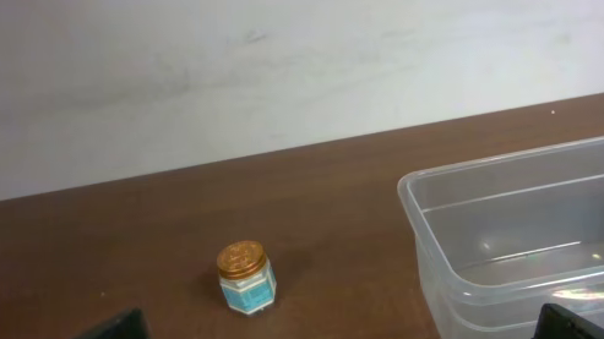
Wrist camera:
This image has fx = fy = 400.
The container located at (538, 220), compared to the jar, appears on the right side in the image.
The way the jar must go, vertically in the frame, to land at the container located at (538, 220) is up.
